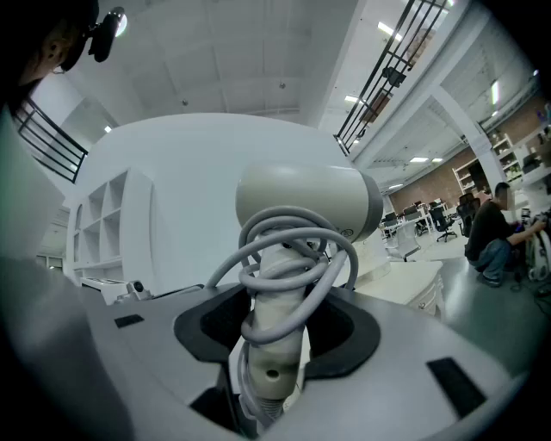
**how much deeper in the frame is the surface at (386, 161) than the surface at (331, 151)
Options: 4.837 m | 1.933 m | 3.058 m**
1.933 m

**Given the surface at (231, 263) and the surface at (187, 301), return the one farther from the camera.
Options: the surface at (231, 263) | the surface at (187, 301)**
the surface at (231, 263)

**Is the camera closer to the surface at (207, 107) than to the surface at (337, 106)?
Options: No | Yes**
Yes

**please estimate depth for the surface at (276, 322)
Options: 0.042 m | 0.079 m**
0.079 m

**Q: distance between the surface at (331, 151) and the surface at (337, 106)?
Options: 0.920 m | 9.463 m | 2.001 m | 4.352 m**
4.352 m

